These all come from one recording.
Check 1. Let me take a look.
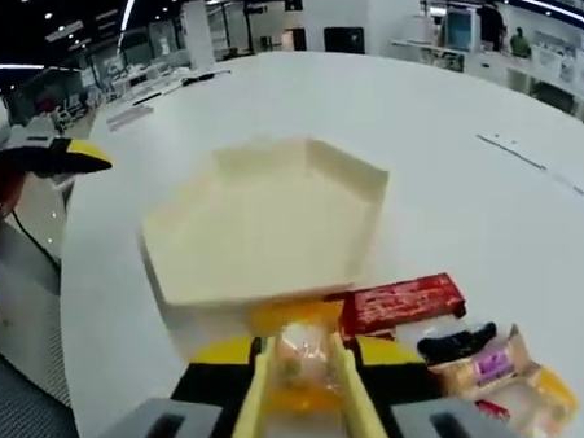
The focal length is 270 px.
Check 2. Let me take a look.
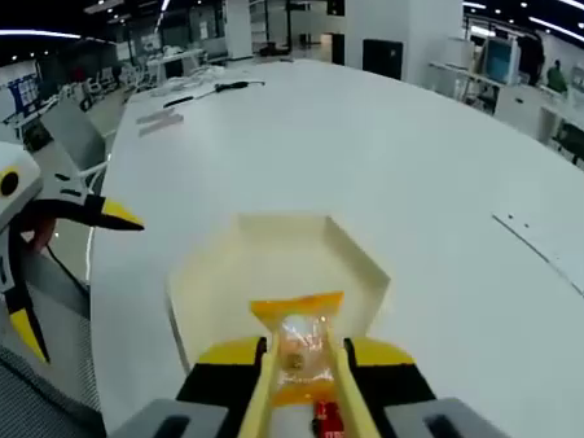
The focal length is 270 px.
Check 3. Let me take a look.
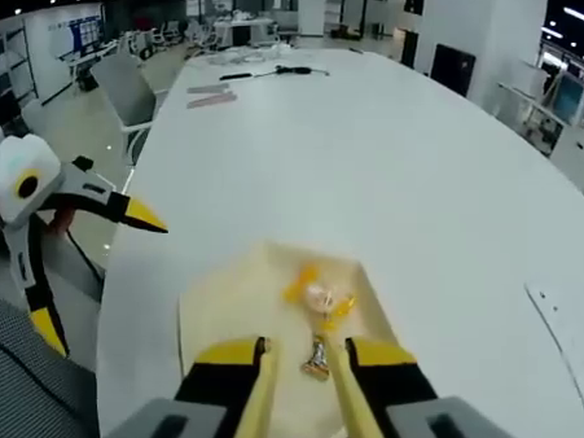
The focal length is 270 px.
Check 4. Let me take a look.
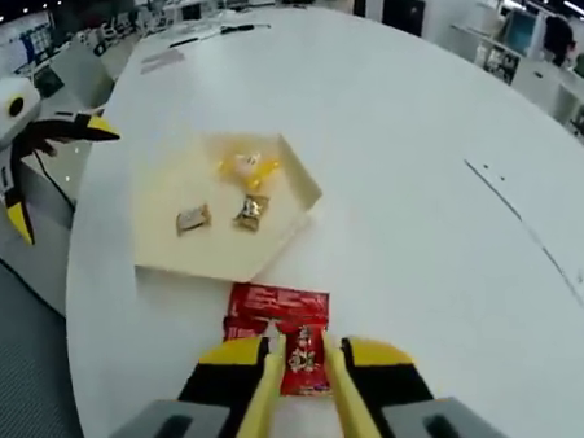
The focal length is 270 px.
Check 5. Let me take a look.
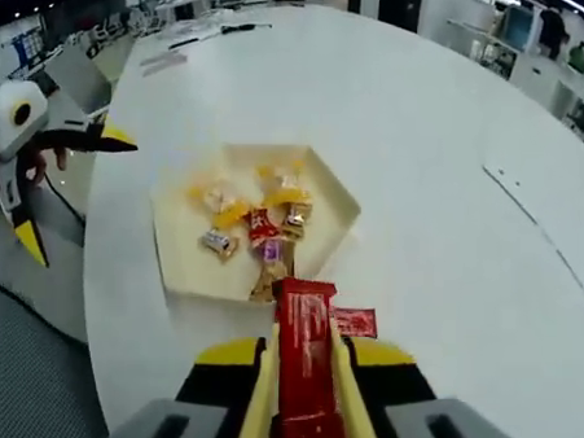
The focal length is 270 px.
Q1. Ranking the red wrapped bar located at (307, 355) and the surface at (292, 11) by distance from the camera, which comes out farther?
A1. The surface at (292, 11)

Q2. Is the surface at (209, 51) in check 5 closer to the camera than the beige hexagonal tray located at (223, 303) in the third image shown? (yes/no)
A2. No

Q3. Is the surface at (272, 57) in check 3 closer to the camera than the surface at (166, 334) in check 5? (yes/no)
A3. No

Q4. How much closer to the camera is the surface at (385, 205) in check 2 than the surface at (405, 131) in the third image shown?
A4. 22.5 centimetres

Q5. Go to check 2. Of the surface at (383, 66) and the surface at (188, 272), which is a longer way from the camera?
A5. The surface at (383, 66)

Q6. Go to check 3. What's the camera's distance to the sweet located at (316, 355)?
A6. 23.5 centimetres

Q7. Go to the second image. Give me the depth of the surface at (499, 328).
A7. 21.4 centimetres

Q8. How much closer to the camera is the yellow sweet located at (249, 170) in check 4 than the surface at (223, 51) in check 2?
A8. 475.6 centimetres

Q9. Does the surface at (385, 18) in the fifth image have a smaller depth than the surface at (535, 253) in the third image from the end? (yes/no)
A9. No

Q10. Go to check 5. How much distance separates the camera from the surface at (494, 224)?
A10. 28.0 centimetres

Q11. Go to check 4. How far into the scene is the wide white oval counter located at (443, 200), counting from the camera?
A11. 30.2 centimetres

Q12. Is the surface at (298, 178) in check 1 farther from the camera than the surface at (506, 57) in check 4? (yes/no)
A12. No

